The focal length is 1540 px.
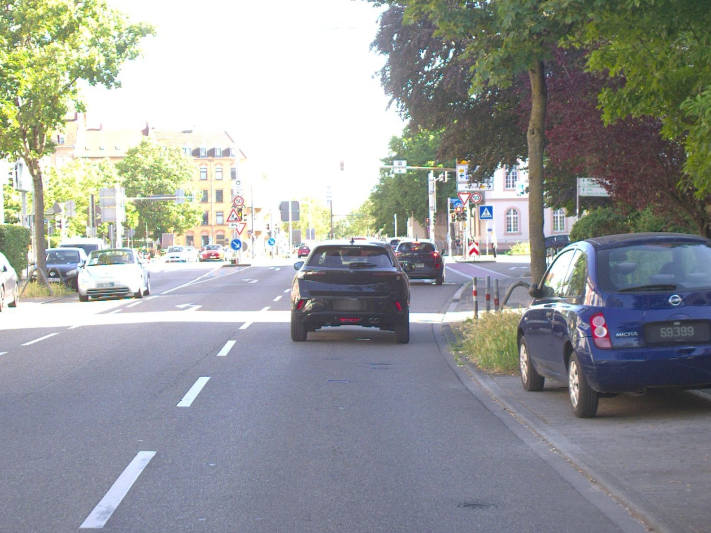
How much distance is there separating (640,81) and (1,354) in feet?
38.2

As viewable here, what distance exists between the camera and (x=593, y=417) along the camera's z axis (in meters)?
12.9

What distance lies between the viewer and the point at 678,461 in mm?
10775

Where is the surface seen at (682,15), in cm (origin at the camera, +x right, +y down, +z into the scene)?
(387, -295, 1829)

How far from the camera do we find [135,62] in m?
45.8

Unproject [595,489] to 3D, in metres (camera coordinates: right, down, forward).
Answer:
(1.52, 1.40, 9.75)

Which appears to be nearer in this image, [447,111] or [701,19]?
[701,19]

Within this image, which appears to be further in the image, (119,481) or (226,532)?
(119,481)

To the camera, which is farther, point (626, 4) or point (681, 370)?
point (626, 4)

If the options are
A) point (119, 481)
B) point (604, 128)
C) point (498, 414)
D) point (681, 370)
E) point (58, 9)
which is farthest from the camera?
point (58, 9)

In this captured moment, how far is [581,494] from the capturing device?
9.52 meters

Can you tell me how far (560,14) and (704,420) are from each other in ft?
19.3

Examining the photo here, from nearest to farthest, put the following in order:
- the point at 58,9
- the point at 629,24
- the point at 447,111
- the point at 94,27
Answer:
the point at 629,24, the point at 58,9, the point at 94,27, the point at 447,111

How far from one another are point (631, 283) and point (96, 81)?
34387mm

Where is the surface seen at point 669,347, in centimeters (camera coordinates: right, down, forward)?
(255, 65, 1253)

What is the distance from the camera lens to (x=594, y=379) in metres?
12.7

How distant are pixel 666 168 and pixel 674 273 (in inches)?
518

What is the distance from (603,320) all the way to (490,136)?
39.3 meters

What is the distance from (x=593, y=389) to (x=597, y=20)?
6.07m

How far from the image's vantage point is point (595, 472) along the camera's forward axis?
33.8 feet

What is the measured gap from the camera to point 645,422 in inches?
505

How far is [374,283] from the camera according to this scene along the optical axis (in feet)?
71.9

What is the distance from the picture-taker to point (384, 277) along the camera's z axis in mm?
21953
